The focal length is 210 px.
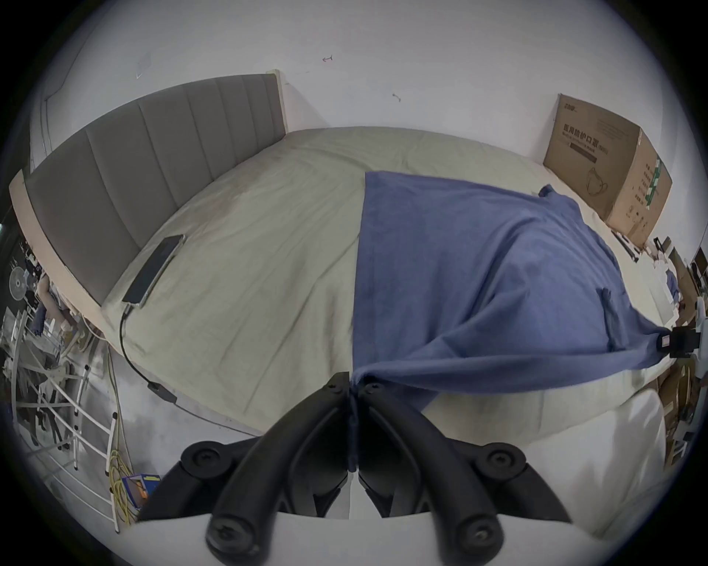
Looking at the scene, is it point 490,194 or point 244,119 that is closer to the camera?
point 490,194

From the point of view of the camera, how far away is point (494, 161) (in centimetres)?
56.2

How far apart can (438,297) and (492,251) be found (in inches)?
4.34

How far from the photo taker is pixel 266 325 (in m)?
0.197

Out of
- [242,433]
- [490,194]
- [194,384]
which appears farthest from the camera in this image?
[490,194]

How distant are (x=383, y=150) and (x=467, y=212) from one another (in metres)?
0.388

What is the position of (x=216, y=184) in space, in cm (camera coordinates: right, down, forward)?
(-40.5, -29.3, 48.3)

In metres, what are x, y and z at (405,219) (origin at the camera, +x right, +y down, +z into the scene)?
(0.077, -0.097, 0.301)

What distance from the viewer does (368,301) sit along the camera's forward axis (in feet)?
0.694

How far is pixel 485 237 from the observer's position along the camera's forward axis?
0.259 m

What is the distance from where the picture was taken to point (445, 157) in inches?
20.87

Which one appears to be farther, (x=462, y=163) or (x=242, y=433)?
(x=462, y=163)

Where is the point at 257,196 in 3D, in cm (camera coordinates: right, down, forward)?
(-20.4, -18.4, 38.5)

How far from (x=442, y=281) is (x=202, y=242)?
14.89 inches

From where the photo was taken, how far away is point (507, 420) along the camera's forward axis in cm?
12.7

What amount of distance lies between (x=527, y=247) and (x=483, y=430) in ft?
0.827

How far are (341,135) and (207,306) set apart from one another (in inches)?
32.16

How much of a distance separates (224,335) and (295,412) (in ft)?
0.547

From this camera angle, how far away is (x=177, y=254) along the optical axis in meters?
0.287

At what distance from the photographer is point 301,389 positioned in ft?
0.518

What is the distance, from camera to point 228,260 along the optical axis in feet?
0.861

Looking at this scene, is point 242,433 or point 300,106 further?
point 300,106

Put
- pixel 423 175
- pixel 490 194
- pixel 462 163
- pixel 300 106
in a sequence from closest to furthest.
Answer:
pixel 490 194
pixel 423 175
pixel 462 163
pixel 300 106
